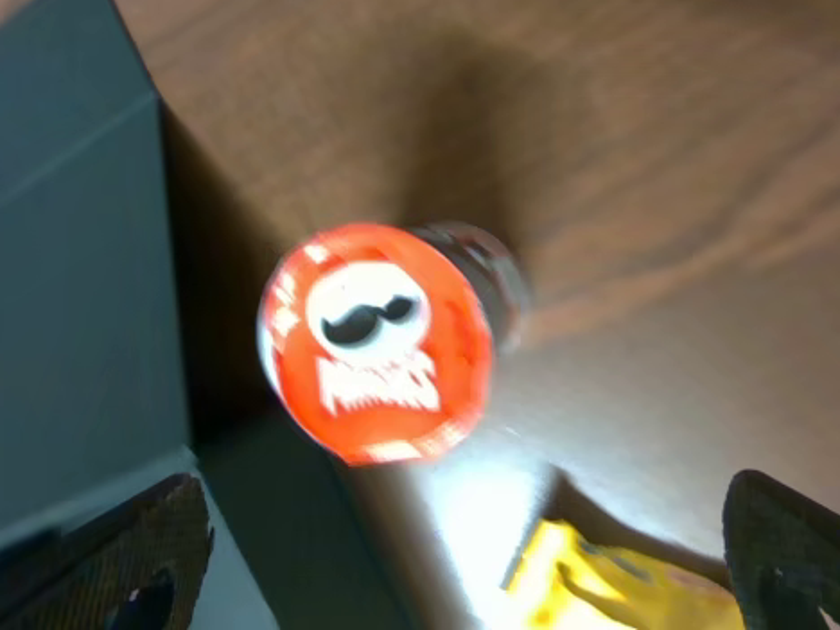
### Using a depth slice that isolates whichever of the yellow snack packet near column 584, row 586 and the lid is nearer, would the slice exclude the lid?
No.

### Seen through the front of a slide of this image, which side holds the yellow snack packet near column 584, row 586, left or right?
Right.

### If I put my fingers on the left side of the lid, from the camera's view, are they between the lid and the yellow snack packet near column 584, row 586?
No.

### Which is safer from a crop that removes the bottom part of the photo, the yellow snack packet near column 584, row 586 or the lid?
The lid.

